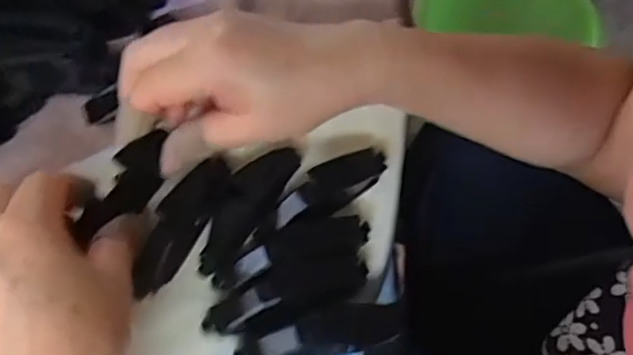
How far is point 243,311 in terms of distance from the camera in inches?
10.67

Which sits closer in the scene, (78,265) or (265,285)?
(78,265)

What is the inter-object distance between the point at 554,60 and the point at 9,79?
303 mm

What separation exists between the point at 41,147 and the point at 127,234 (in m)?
0.082

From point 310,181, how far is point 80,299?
4.89 inches

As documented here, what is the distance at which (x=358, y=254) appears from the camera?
0.293 m

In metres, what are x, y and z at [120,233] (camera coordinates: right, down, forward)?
(-0.092, 0.027, 0.282)

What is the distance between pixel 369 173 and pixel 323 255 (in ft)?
0.181

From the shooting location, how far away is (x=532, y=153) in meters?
0.369

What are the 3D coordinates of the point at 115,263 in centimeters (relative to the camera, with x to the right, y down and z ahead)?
(-8.6, 3.7, 25.6)

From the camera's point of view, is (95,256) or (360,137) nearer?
(95,256)

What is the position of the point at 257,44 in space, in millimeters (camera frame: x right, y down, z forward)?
(-28, -63, 280)

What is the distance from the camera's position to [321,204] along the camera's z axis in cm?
29.9

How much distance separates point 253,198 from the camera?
1.012 ft

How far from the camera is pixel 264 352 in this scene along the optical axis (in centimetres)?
26.6

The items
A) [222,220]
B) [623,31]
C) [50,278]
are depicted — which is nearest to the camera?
[50,278]

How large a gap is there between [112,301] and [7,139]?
15.0 cm

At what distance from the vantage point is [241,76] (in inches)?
10.87

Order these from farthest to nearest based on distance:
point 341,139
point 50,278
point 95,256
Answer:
point 341,139 > point 95,256 > point 50,278

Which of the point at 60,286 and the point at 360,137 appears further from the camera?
the point at 360,137

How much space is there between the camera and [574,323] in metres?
0.344

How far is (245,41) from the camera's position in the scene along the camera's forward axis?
0.278 m

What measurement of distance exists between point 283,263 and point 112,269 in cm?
7.5
